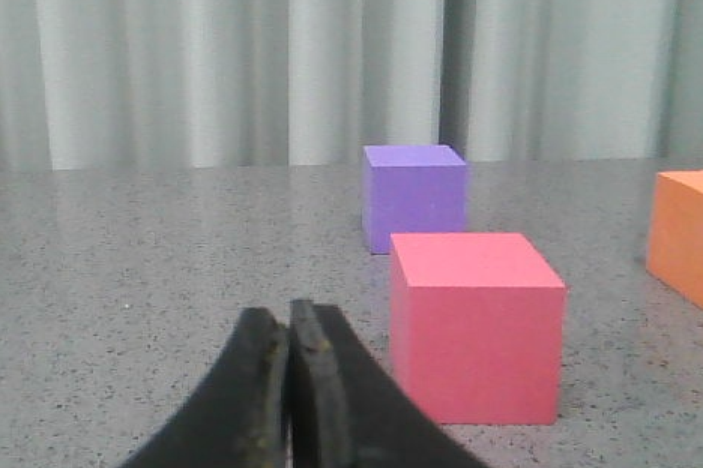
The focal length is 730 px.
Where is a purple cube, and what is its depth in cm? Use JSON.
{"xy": [413, 183], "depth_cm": 47.2}
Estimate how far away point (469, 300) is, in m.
0.28
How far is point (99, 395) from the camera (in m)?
0.33
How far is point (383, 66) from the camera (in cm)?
72.0
